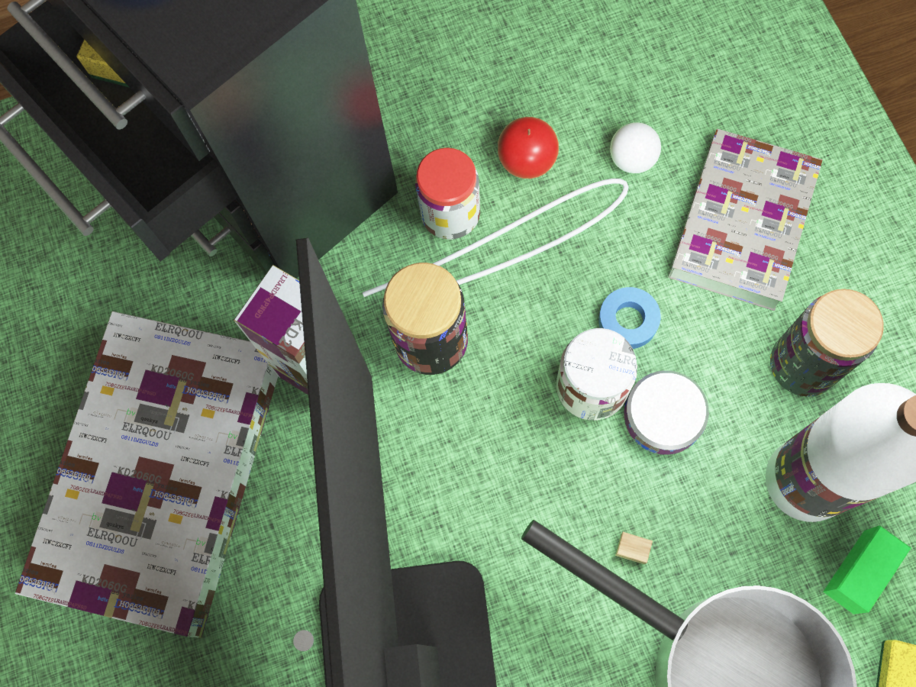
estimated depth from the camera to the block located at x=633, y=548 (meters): 1.06
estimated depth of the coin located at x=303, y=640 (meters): 1.06
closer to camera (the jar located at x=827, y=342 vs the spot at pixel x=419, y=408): jar located at x=827, y=342
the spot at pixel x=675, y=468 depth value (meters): 1.10
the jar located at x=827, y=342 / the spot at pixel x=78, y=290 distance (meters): 0.81
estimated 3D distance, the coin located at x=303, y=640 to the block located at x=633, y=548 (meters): 0.35
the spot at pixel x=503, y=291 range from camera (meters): 1.16
